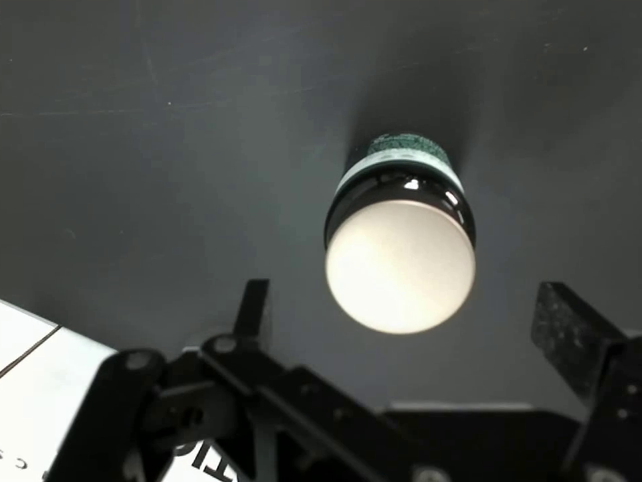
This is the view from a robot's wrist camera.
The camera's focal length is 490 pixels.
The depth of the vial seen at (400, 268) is 17.8 cm.
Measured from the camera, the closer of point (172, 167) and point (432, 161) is point (432, 161).
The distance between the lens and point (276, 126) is 28.6 cm.
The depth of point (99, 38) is 28.1 cm.
